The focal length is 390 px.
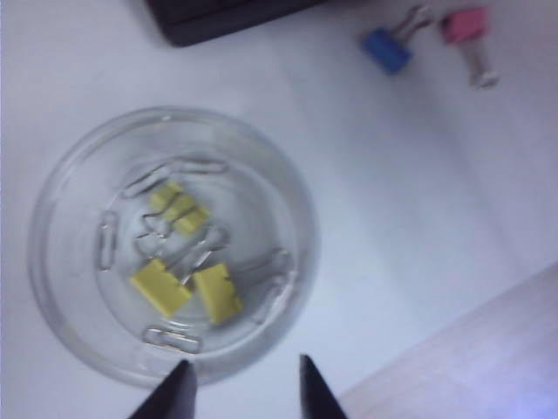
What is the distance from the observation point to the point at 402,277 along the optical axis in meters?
0.21

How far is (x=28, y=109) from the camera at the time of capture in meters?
0.20

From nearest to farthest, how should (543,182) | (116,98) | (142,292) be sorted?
(142,292) → (116,98) → (543,182)

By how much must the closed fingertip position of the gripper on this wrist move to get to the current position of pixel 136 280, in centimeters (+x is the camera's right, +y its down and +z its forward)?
(-6.0, -0.6, 8.8)

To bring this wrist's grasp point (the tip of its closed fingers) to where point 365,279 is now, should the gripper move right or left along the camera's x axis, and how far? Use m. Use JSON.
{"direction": "right", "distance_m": 0.052}

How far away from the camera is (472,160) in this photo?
23.3 cm

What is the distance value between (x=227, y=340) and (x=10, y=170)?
0.441 feet

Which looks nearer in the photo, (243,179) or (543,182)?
(243,179)

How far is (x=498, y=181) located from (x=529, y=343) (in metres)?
0.09

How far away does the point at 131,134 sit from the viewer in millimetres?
205

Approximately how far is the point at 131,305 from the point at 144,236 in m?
0.03

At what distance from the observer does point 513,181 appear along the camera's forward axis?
234mm

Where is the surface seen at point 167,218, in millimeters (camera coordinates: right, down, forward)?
(-59, 4, 199)

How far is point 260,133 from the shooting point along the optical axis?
0.707 ft

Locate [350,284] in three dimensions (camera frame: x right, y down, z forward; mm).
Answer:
(34, 39, 210)

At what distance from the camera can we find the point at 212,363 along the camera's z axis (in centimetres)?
19.3

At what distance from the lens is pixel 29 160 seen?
19.6 centimetres

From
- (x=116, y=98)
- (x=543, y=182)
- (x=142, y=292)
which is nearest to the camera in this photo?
(x=142, y=292)

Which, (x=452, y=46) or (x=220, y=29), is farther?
(x=452, y=46)

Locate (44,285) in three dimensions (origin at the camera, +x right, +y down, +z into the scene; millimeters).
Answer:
(-114, 35, 187)

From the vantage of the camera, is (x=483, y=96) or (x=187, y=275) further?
(x=483, y=96)

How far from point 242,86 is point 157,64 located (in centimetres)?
4.6

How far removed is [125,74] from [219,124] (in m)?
0.06

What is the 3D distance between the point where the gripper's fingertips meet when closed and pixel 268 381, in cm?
11.1

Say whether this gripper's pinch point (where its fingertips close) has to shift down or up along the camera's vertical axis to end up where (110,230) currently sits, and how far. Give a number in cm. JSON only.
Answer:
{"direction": "up", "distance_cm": 2.8}

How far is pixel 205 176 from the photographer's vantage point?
0.678ft
